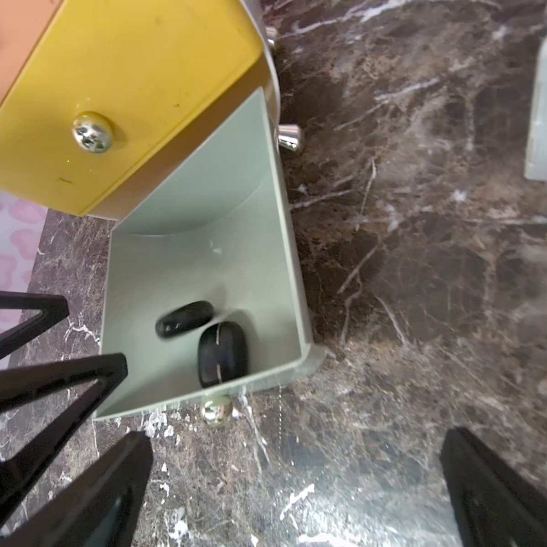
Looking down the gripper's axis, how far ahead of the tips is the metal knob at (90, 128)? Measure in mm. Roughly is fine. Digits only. 144
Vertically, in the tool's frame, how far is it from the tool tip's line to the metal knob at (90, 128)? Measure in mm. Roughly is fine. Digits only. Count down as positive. -79
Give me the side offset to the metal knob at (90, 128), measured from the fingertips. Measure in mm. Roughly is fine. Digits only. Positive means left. 127
